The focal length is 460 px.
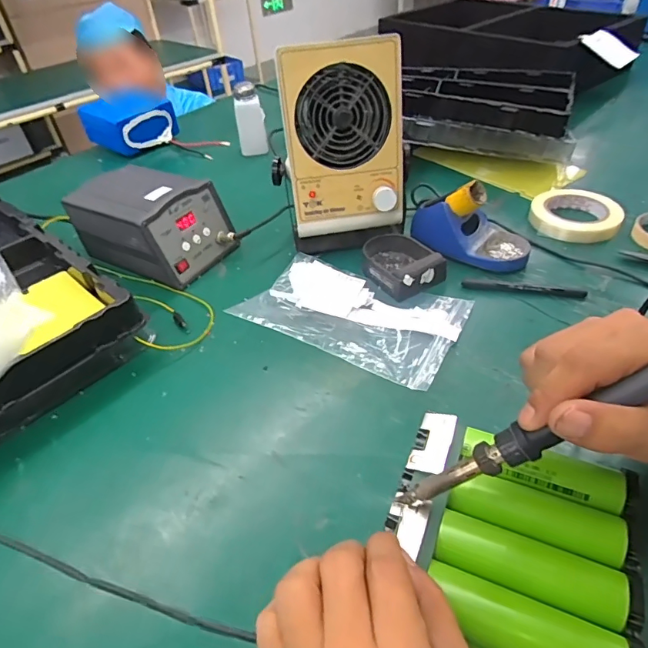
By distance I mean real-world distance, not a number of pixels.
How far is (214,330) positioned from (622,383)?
0.41 m

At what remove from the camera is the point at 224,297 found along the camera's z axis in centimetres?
58.2

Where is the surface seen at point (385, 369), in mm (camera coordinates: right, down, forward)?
(60, 44, 444)

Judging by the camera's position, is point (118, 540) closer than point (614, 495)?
No

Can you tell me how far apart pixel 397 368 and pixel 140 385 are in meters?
0.27

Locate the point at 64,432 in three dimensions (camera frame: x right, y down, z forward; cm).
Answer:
(-25.2, 10.6, 44.4)

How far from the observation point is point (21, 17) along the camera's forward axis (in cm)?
216.2

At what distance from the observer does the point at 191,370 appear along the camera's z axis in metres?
0.49

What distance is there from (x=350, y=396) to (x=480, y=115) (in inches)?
21.08

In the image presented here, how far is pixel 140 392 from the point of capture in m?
0.48

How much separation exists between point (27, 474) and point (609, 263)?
2.212 feet

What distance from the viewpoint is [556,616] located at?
9.88 inches

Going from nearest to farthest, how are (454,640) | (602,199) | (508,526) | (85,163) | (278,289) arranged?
(454,640), (508,526), (278,289), (602,199), (85,163)

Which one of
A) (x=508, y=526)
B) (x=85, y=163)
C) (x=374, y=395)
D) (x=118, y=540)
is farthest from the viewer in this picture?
(x=85, y=163)

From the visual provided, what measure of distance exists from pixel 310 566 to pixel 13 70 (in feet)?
8.72

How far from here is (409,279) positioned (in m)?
0.54

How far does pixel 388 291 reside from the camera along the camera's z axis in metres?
0.56

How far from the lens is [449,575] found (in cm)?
27.0

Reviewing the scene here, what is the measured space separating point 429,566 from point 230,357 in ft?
1.01

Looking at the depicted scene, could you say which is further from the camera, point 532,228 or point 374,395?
point 532,228

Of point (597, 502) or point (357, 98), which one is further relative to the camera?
point (357, 98)

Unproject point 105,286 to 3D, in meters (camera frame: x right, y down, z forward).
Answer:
(-0.236, -0.040, 0.495)

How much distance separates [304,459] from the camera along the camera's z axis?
1.319 ft
